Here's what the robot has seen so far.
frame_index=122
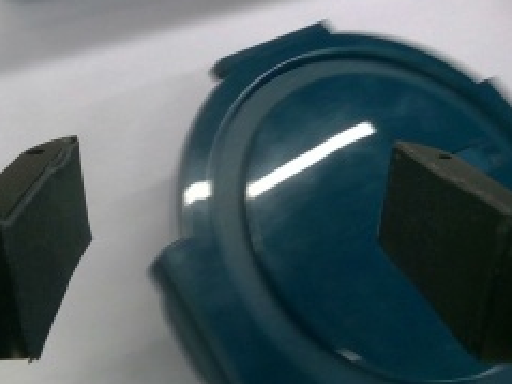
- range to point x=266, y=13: 11 inches
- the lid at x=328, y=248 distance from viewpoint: 6 inches
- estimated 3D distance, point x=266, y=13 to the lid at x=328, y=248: 7 inches
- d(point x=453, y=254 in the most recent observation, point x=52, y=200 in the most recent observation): 3 inches
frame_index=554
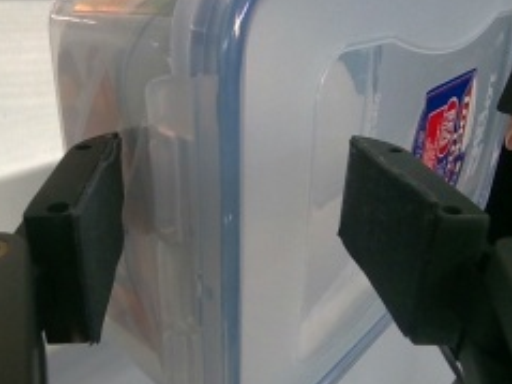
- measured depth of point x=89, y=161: 4 inches
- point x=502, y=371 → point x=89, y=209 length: 3 inches
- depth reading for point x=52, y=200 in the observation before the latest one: 3 inches
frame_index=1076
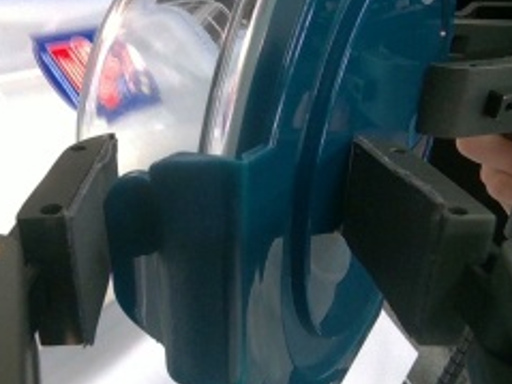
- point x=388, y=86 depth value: 5 inches
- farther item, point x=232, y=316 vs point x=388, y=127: point x=388, y=127
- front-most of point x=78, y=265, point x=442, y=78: point x=78, y=265
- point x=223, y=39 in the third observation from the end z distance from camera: 10 inches
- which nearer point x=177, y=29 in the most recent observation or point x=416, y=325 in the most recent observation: point x=416, y=325 in the most recent observation
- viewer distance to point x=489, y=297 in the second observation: 3 inches
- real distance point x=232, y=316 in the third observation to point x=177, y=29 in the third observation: 3 inches
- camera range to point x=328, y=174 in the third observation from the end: 6 inches
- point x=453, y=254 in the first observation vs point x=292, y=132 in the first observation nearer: point x=453, y=254 in the first observation
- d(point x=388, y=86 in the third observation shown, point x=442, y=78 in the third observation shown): 1 inch
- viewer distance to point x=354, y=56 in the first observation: 7 inches
